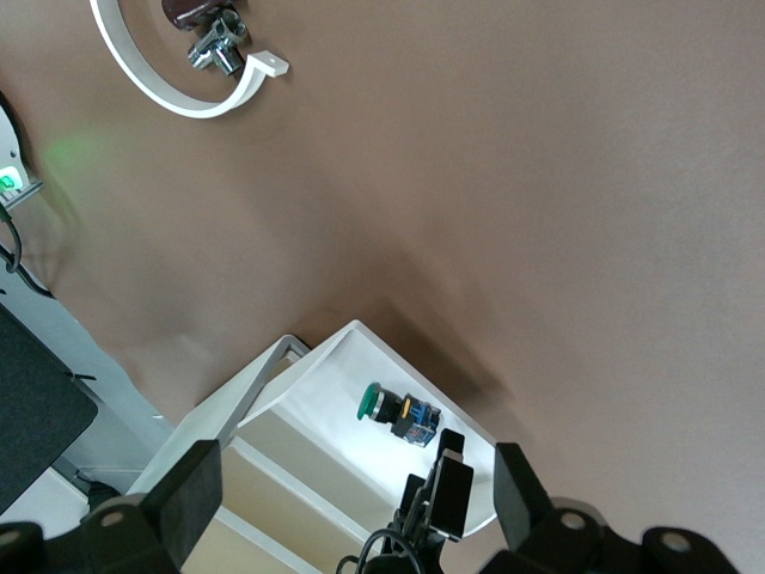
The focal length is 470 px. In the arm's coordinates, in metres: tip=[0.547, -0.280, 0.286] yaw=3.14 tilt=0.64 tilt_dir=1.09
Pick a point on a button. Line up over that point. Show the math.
Button: at (398, 413)
Going straight down, the gripper lands at: (484, 162)
Error right in the image ~ -0.047 m
Error up in the image ~ -0.227 m
Image right, in the arm's axes = (cos(yaw), sin(yaw)) = (cos(3.14), sin(3.14)) = (-1.000, 0.002)
Image up, in the arm's axes = (-sin(yaw), cos(yaw)) = (-0.002, -1.000)
Move = error right * image right + error up * image up = -0.047 * (-1.000, 0.002) + (-0.227) * (-0.002, -1.000) = (0.047, 0.227) m
Target = tip + move = (0.547, -0.280) + (0.047, 0.227) = (0.594, -0.053) m
Distance to move = sqrt(0.047**2 + 0.227**2) = 0.232 m
Lined up already (within 0.02 m)? 0.232 >= 0.02, so no
